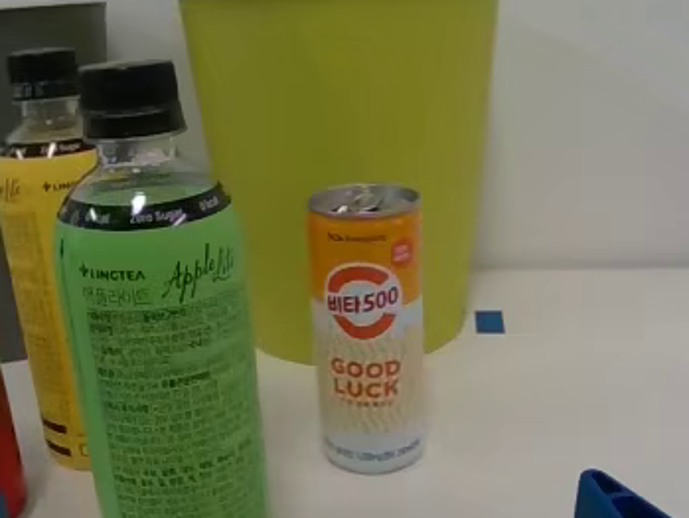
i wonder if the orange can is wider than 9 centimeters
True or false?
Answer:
False.
